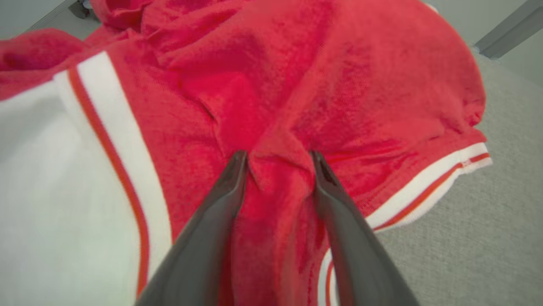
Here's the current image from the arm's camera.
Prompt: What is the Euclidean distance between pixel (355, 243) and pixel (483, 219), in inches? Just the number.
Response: 5.4

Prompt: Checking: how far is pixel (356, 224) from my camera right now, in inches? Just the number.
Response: 2.7

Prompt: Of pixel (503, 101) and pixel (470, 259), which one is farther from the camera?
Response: pixel (503, 101)

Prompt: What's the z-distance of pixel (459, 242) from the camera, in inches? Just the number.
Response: 4.9

